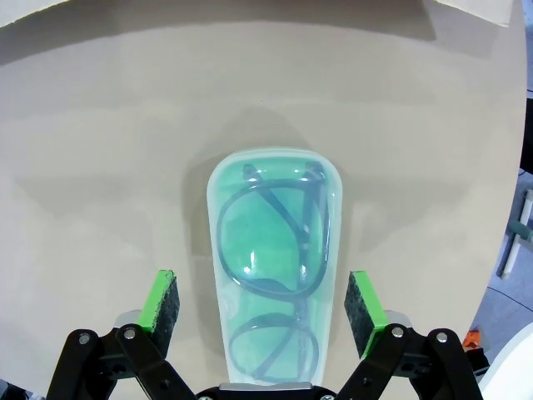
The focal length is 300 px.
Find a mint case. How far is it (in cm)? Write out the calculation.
Position in the image: (276, 250)
Opposite edges: (214, 266), (336, 266)
Span in the image = 336 - 214 = 122 px
Actual span ≈ 6.0 cm
Depth = focal length * actual span / span in the image = 300 * 6.0 / 122 = 14.8 cm
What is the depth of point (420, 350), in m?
0.086
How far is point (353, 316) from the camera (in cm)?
12.3
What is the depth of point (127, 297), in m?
0.173
